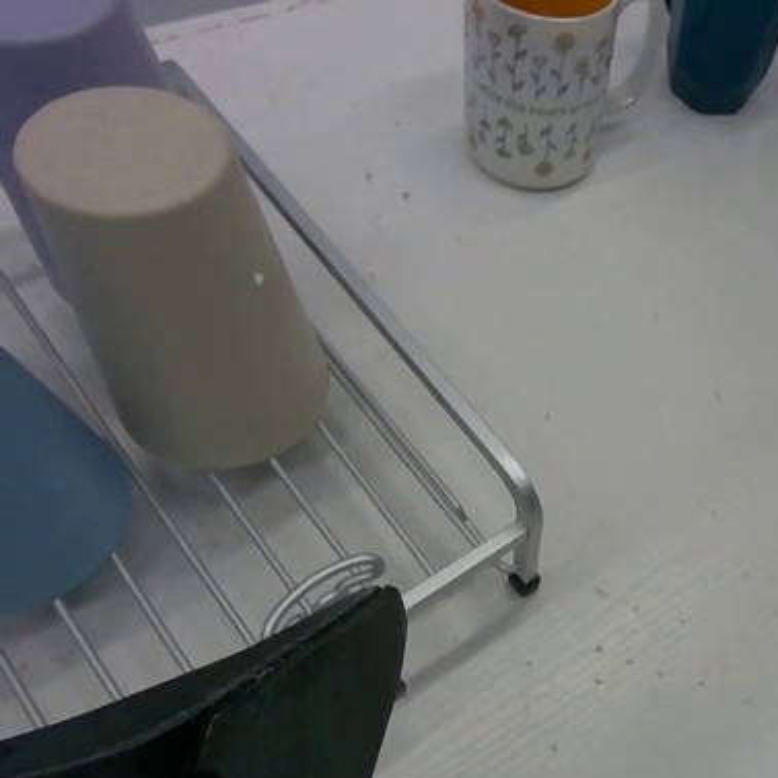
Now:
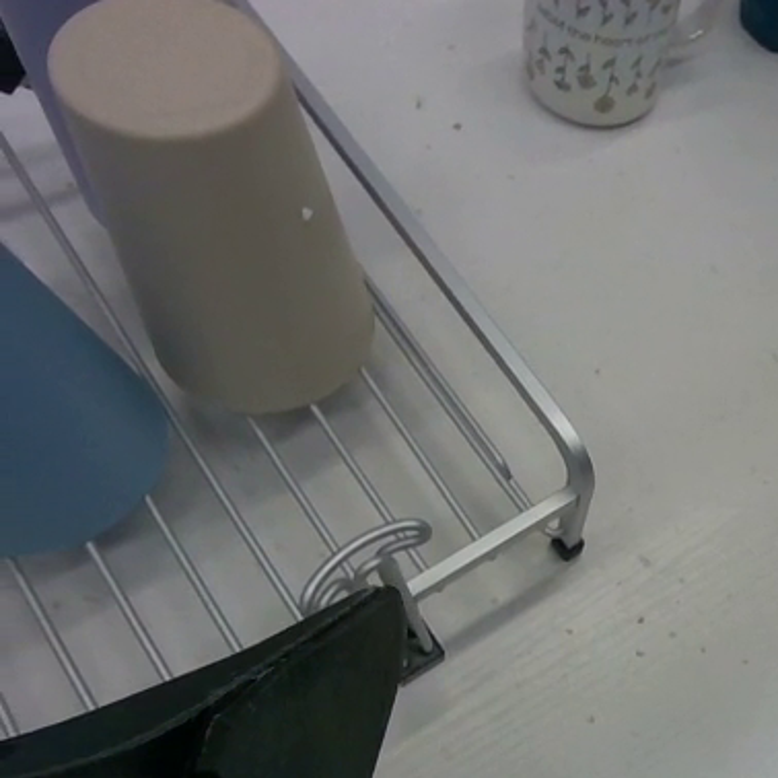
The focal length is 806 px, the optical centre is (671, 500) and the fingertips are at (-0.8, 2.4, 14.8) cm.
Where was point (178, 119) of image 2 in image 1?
[134, 199]
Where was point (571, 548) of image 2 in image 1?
[527, 584]
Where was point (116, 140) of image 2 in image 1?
[77, 220]
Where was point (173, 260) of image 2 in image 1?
[134, 327]
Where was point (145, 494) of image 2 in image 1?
[111, 552]
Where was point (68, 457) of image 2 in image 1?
[36, 516]
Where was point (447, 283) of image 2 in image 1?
[397, 338]
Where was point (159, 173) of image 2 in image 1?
[119, 248]
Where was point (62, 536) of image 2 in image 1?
[32, 593]
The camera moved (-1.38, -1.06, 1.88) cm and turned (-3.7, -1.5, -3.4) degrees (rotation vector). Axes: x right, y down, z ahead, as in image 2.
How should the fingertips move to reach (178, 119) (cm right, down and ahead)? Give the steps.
Match in image 1: (134, 199)
Lens distortion: small
Corrected for the turn = (134, 199) rotated by (3.7, 1.5, 3.4) degrees = (170, 112)
Shift in x = 170 - 178 = -8 px, too small to triangulate
Estimated depth ≈ 21.7 cm
Right of the camera ≈ -13.5 cm
Down from the camera ≈ -10.4 cm
From the fingertips = (right, down, depth) - fingertips = (-13.5, -10.4, 21.7) - (-0.8, 2.4, 14.8) = (-12.7, -12.8, 6.9) cm
If I closed now, would that point be between the fingertips? no
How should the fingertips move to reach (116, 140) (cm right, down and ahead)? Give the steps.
Match in image 1: (77, 220)
Lens distortion: small
Corrected for the turn = (77, 220) rotated by (3.7, 1.5, 3.4) degrees = (113, 131)
Shift in y = 131 - 140 = -9 px, too small to triangulate
Estimated depth ≈ 21.5 cm
Right of the camera ≈ -15.1 cm
Down from the camera ≈ -9.7 cm
From the fingertips = (right, down, depth) - fingertips = (-15.1, -9.7, 21.5) - (-0.8, 2.4, 14.8) = (-14.3, -12.1, 6.7) cm
If I closed now, would that point be between the fingertips? no
